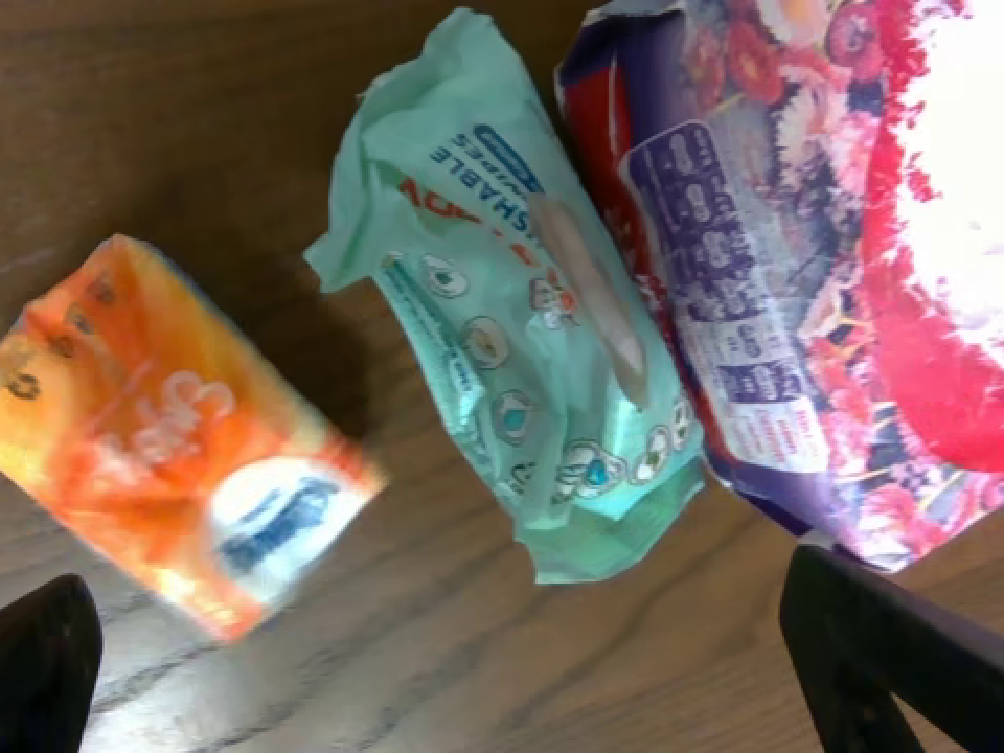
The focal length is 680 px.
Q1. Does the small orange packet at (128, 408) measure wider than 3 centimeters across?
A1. yes

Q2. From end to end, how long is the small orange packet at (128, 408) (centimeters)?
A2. 7 centimeters

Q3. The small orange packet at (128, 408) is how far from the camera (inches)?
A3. 5 inches

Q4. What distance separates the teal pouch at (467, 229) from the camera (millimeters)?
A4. 128 millimeters

